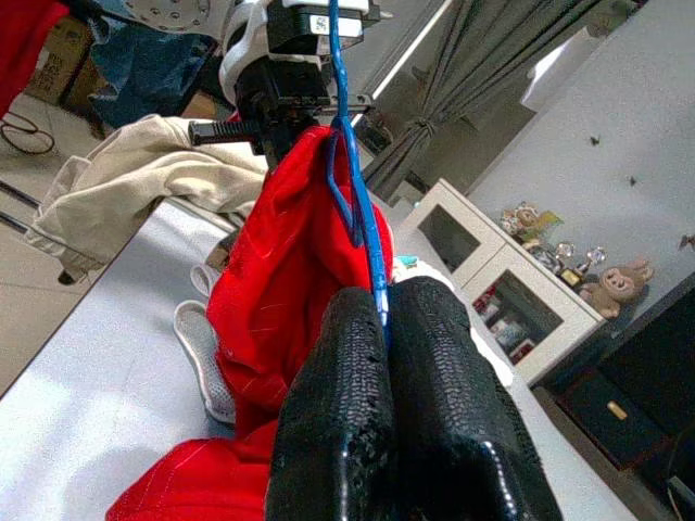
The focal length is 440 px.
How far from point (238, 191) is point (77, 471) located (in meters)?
0.332

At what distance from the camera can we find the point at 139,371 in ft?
0.845

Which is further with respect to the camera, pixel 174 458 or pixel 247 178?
pixel 247 178

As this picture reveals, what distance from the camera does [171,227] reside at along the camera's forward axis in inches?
16.42

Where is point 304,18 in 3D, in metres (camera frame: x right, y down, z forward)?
(-0.020, -0.115, 0.213)

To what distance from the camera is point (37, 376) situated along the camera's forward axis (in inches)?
8.53

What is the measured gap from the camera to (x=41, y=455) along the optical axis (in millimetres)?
190

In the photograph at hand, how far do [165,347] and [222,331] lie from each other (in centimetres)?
10.9

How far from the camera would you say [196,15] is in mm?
326

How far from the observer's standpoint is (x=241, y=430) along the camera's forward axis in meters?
0.238

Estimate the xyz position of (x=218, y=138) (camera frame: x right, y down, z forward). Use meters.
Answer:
(-0.077, -0.070, 0.265)

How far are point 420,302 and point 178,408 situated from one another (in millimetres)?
223

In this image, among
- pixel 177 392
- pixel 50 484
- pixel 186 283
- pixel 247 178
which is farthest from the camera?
pixel 247 178

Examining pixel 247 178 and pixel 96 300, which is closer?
pixel 96 300

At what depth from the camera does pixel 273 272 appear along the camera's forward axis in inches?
7.71

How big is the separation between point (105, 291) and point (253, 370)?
0.482 feet

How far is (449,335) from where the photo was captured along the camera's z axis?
6.9 centimetres
